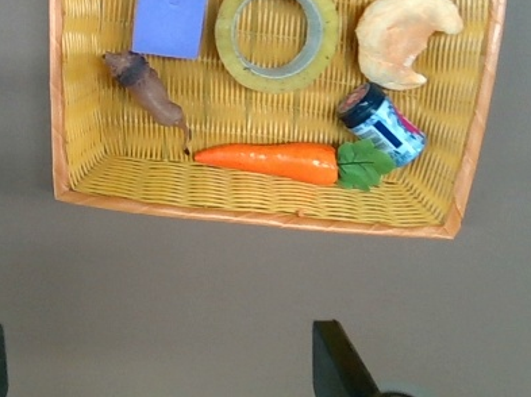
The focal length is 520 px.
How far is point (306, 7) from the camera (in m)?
0.486
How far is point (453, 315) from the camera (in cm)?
58.5
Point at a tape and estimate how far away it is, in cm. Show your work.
Pixel: (304, 69)
Edges: (217, 22), (336, 39)
Apparent size = sqrt((336 - 217)^2 + (39 - 22)^2) = 120 px
True size ≈ 10.8 cm
Depth = focal length * true size / apparent size = 520 * 10.8 / 120 = 46.8 cm
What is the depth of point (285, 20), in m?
0.514
